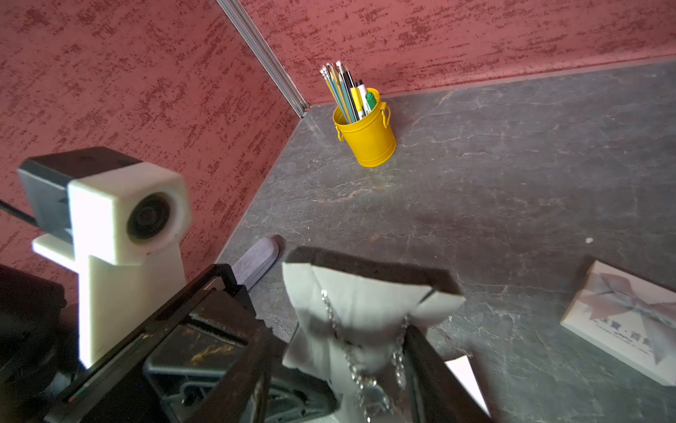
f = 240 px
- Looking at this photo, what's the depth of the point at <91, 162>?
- approximately 0.09 m
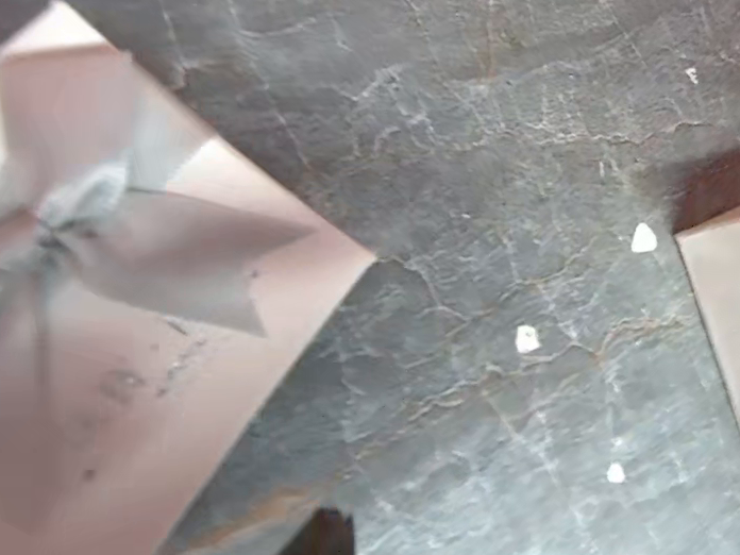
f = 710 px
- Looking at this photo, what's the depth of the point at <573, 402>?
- approximately 0.20 m
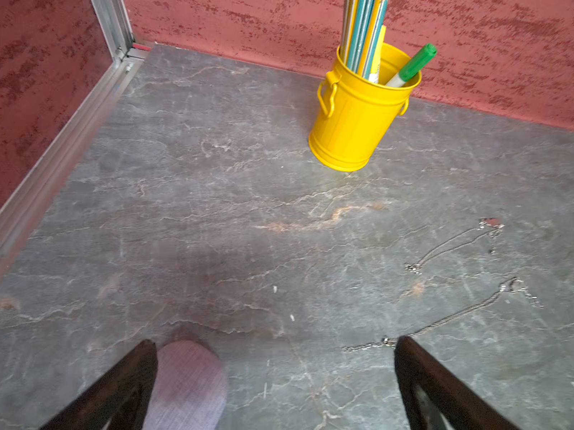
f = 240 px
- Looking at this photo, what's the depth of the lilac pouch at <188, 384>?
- approximately 0.16 m
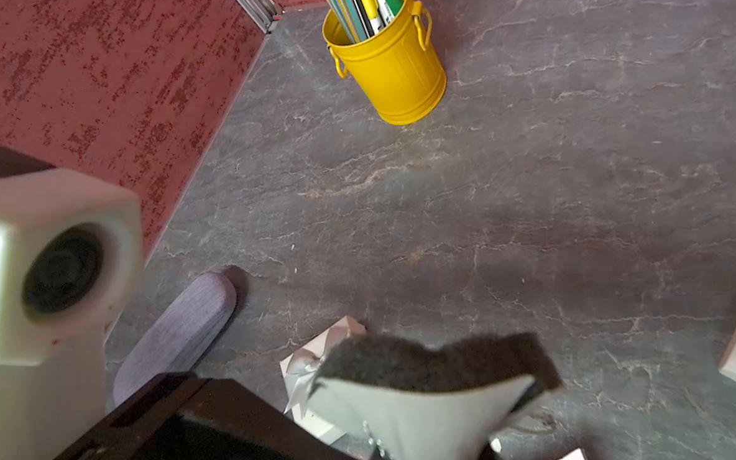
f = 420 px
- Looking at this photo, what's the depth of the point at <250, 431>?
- approximately 0.13 m
